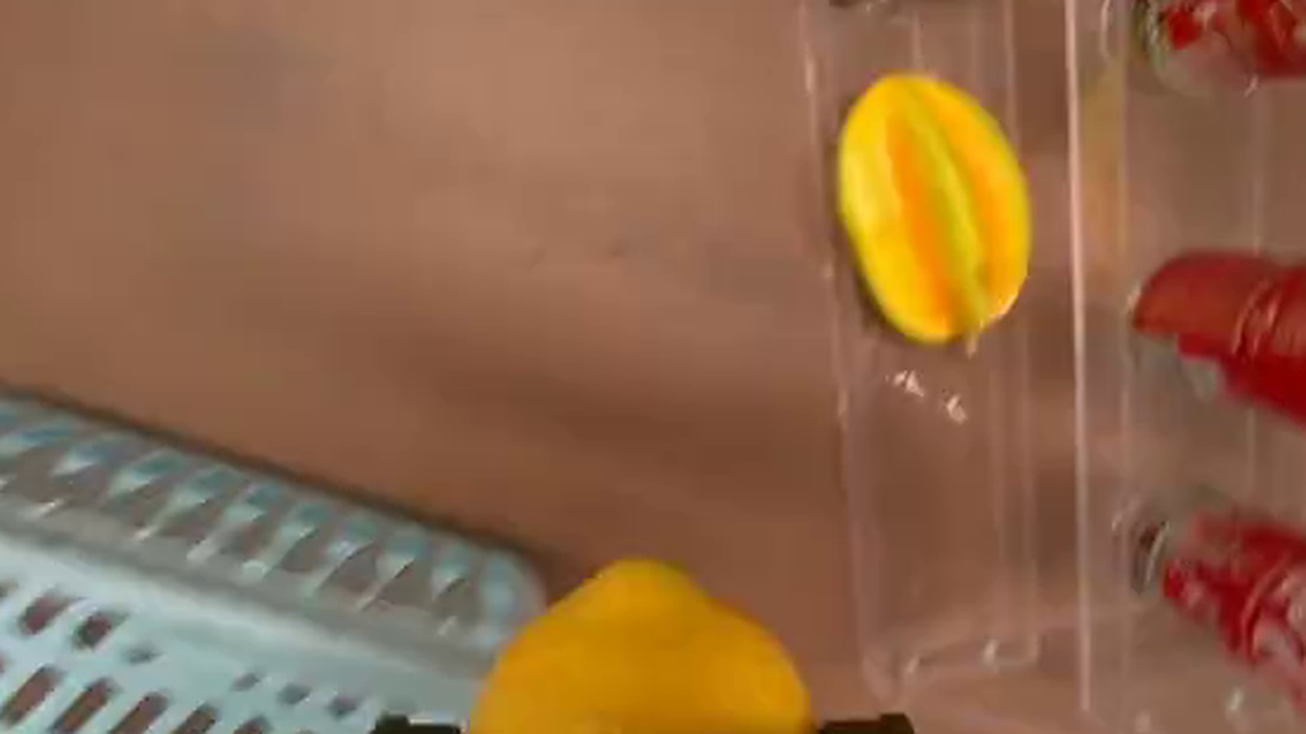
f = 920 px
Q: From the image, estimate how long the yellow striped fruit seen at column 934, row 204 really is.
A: I'd put the yellow striped fruit seen at column 934, row 204 at 10.2cm.
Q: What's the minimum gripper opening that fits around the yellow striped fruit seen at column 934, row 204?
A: That'd be about 7.0cm.
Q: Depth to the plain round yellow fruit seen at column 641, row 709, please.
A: Its depth is about 12.7cm.
